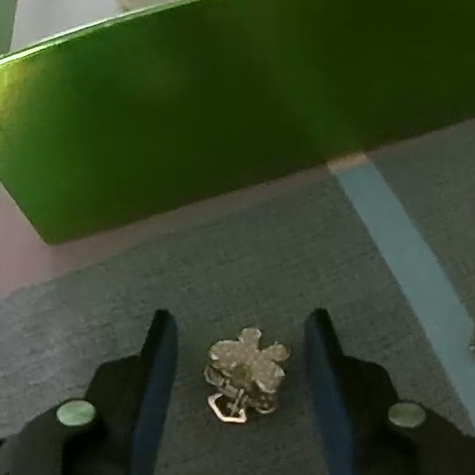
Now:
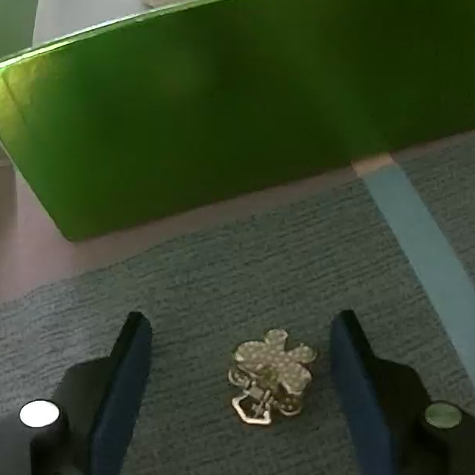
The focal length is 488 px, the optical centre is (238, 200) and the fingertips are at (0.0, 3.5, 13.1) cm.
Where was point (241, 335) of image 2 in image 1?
[216, 334]
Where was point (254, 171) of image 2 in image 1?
[228, 170]
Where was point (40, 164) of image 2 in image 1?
[17, 169]
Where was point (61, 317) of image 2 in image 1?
[40, 318]
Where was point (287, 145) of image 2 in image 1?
[259, 143]
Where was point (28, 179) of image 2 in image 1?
[6, 183]
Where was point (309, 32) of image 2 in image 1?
[284, 32]
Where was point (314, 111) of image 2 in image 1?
[284, 109]
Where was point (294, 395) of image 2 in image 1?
[268, 393]
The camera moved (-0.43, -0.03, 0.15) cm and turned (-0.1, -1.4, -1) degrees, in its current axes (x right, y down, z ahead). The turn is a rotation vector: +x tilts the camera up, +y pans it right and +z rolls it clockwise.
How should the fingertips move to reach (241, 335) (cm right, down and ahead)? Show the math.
Match in image 1: (216, 334)
Lens distortion: too large to triangulate
Depth ≈ 13.2 cm
Right of the camera = (x - centre x) · depth / focal length = (241 - 238) · 13.2 / 488 = 0.1 cm
Down from the camera = (y - centre y) · depth / focal length = (335 - 200) · 13.2 / 488 = 3.7 cm
Offset = (right, down, depth) - fingertips = (0.1, 3.7, 13.2) - (0.0, 3.5, 13.1) = (0.1, 0.2, 0.1) cm
Between the fingers? yes
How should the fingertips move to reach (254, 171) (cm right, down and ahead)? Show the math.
Match in image 1: (228, 170)
Lens distortion: small
Without the rotation = (228, 170) rotated by (0.1, 1.4, 1) degrees = (240, 169)
Disparity in x = 240 - 254 = -14 px
Pixels from centre = 240 - 238 = 2 px
Depth = (focal length · move right - pixels from centre · move ahead) / disparity = (488 · (-0.43) - 2 · 0.15) / (-14) = (-209.84 - 0.3) / (-14) = -210.14 / (-14) = 15.0 cm
Right of the camera = (x - centre x) · depth / focal length = (254 - 238) · 15.0 / 488 = 0.5 cm
Down from the camera = (y - centre y) · depth / focal length = (171 - 200) · 15.0 / 488 = -0.9 cm
Offset = (right, down, depth) - fingertips = (0.5, -0.9, 15.0) - (0.0, 3.5, 13.1) = (0.5, -4.4, 1.9) cm
Between the fingers? no
